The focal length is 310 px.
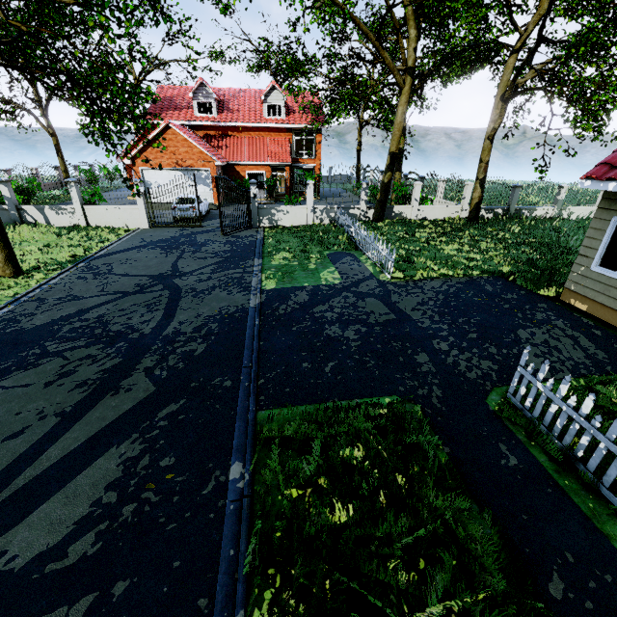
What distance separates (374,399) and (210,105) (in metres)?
30.7

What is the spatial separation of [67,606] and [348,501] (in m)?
3.02

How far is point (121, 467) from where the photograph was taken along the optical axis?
4320 mm

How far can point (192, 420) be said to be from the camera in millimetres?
5090

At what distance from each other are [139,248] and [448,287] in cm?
1311

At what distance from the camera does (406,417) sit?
16.1ft

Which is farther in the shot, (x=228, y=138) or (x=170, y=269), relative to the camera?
(x=228, y=138)

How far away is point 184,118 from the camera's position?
26.7 m

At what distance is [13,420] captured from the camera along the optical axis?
501 centimetres

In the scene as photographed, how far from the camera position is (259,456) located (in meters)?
4.53

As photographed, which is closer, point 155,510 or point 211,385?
point 155,510

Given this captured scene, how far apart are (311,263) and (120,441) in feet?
29.6

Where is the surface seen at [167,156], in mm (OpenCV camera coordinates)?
(-10523, -11313, 22984)

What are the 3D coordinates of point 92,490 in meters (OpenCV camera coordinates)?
(-2.82, 2.37, 4.02)

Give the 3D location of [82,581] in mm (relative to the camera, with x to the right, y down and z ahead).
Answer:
(-2319, 2803, 3164)

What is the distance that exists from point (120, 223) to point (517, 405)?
65.6 feet

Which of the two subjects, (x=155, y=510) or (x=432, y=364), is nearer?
(x=155, y=510)

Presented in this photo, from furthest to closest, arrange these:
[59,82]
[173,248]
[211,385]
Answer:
[173,248], [59,82], [211,385]

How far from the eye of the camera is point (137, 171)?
76.0 ft

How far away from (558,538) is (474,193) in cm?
1780

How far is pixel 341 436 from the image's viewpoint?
4.78 m

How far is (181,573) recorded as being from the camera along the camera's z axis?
10.7 feet

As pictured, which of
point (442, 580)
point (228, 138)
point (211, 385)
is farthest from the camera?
point (228, 138)
